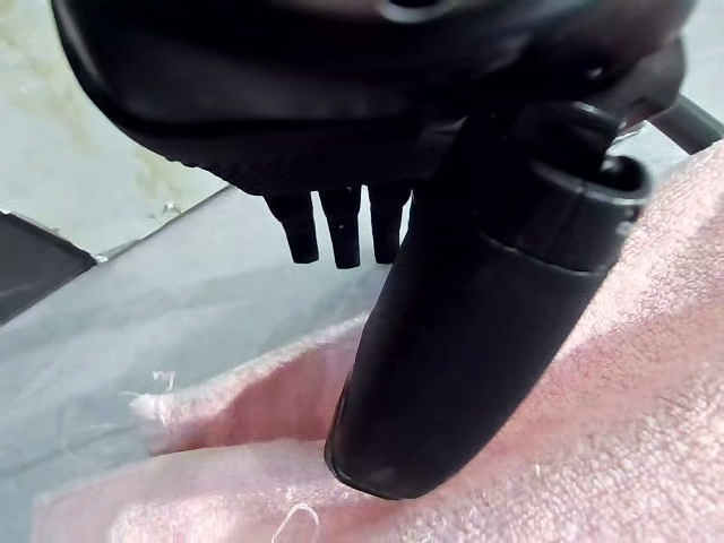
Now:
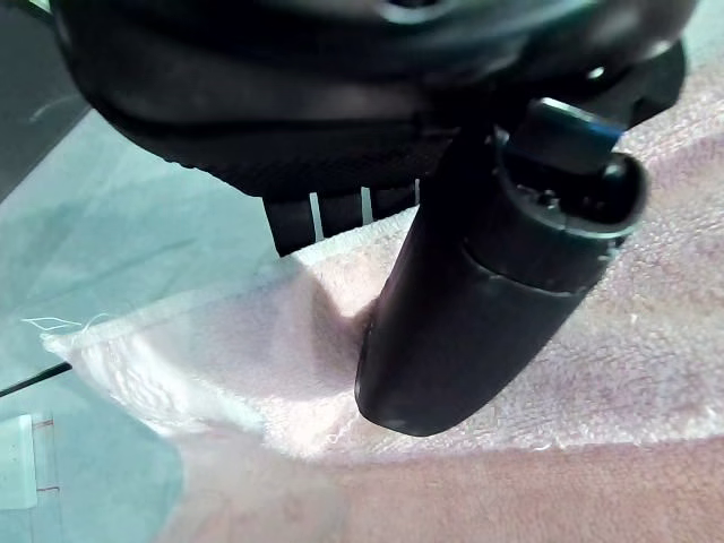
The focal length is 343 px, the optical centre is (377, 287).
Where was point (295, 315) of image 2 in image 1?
[241, 477]
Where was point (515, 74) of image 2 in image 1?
on the gripper
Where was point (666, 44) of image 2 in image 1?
on the gripper
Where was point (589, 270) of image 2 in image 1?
on the gripper
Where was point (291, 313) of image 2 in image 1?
[236, 477]
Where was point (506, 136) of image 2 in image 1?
on the gripper
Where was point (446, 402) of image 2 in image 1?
on the gripper
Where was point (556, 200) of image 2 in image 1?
on the gripper
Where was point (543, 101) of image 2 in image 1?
on the gripper
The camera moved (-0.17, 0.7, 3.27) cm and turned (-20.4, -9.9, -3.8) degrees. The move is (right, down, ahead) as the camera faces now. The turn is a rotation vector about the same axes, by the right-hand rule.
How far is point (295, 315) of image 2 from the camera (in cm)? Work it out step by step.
Same point in image 1: (241, 477)
Lens distortion: small
With the camera's turn undone = (241, 477) rotated by (20.4, 9.9, 3.8) degrees = (310, 328)
Parallax in x = 310 - 295 = 15 px
Pixels from centre = 310 - 377 = -67 px
Depth = (focal length * move right - pixels from centre * move ahead) / parallax = (343 * (-0.17) - (-67) * 3.27) / 15 = (-58.31 - (-219.09)) / 15 = 160.78 / 15 = 10.7 cm
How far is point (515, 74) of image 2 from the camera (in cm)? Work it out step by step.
Same point in image 1: it moves with the camera, so can't triangulate
Depth: about 4.6 cm
